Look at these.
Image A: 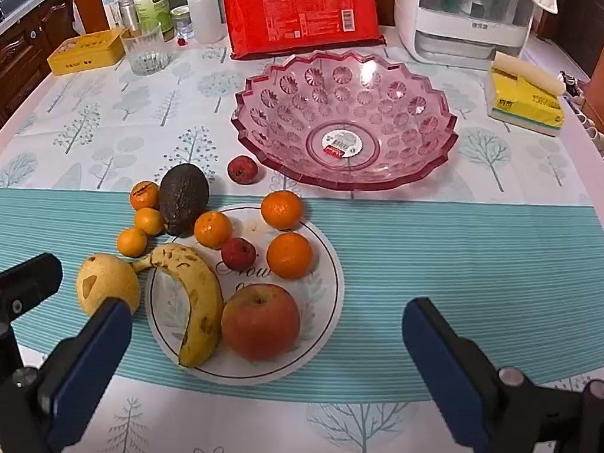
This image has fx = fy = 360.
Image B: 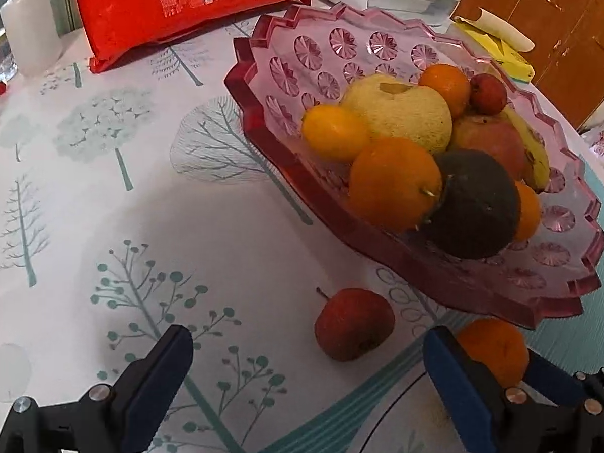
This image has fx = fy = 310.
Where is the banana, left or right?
Right.
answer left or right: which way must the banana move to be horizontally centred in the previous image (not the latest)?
Right.
